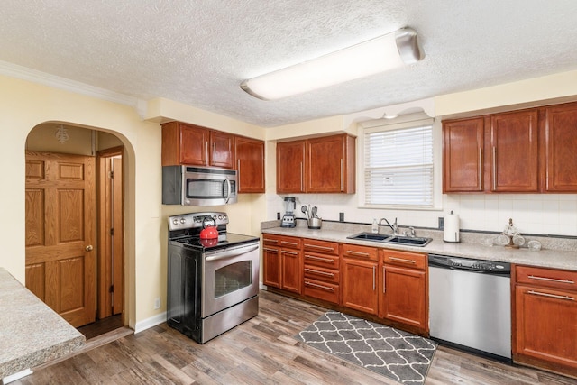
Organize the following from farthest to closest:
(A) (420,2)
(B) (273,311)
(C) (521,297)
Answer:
1. (B) (273,311)
2. (C) (521,297)
3. (A) (420,2)

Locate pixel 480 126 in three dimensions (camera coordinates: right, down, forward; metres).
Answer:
(1.87, -0.64, 2.77)

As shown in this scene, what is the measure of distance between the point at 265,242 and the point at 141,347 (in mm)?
1901

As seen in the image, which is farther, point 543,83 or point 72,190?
point 72,190

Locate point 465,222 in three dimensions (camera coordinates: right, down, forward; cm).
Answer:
(195, 33, 312)

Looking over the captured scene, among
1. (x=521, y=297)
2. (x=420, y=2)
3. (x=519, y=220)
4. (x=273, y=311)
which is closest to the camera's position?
(x=420, y=2)

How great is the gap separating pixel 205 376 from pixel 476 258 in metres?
2.47

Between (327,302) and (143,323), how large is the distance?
2084 mm

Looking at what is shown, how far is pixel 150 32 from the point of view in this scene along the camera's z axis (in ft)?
5.71

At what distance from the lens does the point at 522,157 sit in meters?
2.60

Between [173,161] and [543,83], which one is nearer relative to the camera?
[543,83]

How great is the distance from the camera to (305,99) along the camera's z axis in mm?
2930

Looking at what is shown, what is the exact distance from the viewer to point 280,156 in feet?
14.0

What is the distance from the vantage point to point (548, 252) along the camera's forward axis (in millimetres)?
2555

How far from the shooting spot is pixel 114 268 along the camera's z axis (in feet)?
11.7

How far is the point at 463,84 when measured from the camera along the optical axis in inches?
99.8

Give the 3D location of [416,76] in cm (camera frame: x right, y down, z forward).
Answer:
(107, -97, 237)

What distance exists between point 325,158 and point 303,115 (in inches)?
25.8

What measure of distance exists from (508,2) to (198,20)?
1.65m

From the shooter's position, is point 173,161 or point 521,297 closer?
point 521,297

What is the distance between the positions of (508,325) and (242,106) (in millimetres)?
3233

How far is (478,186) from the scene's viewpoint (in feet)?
9.20

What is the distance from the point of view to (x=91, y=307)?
3.38 metres
